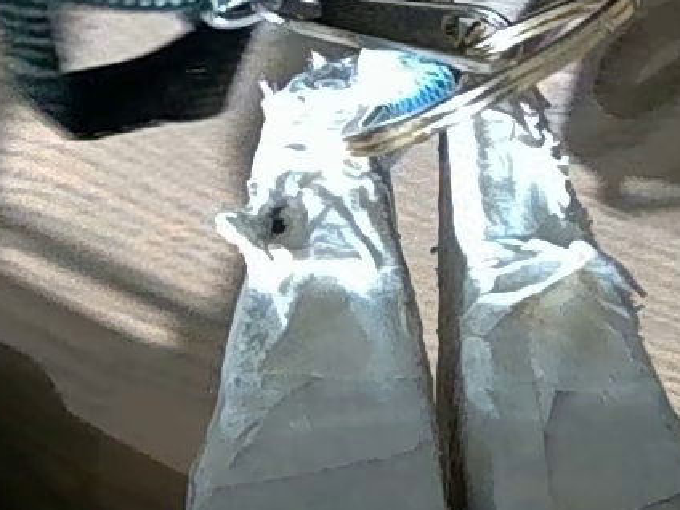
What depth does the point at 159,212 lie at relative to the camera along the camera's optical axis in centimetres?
32.8

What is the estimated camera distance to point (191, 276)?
1.102ft

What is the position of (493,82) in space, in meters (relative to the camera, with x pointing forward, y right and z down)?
(0.109, 0.016, -0.018)

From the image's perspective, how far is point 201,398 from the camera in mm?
361

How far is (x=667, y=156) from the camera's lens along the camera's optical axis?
0.863 ft

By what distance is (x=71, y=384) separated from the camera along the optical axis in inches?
15.05

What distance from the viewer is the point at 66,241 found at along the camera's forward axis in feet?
1.14

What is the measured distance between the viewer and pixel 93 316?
0.36 m

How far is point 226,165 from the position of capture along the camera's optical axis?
0.31 meters

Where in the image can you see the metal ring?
(518, 55)
